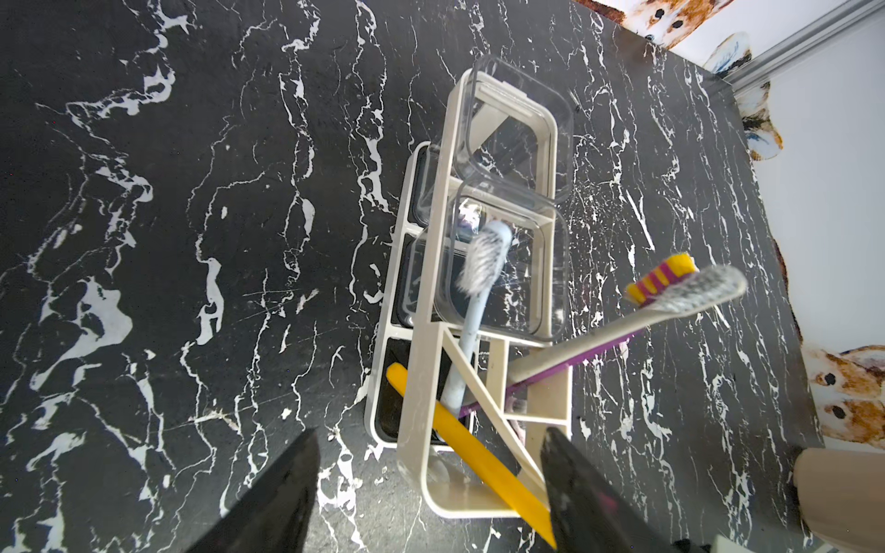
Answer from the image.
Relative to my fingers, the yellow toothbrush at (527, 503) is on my right.
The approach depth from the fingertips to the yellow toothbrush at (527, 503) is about 17 millimetres.
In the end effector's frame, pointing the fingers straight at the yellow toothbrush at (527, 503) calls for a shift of 42 millimetres right and 61 millimetres down.
